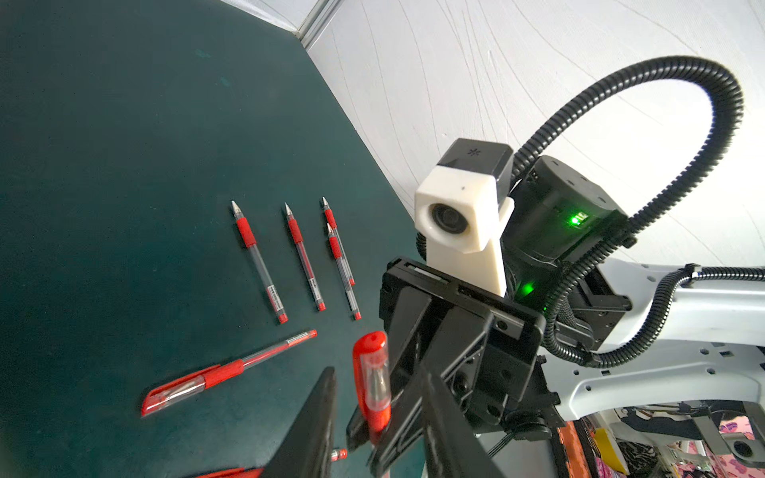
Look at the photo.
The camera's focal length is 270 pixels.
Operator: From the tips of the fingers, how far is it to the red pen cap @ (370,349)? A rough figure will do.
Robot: around 0.02 meters
